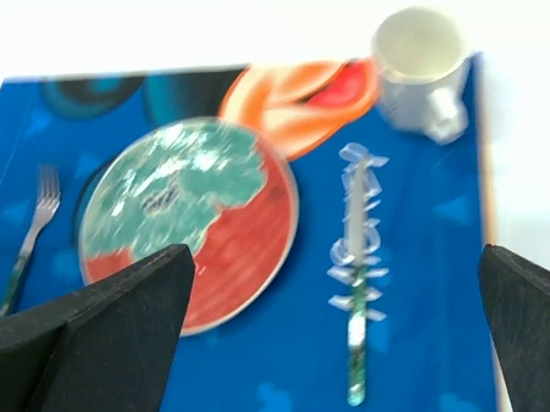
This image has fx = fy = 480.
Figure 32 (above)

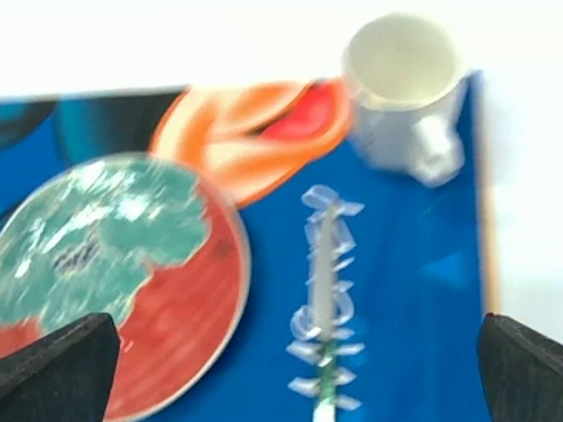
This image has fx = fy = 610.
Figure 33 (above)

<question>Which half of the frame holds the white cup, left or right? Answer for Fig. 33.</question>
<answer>right</answer>
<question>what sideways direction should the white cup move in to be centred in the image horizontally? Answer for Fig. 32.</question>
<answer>left</answer>
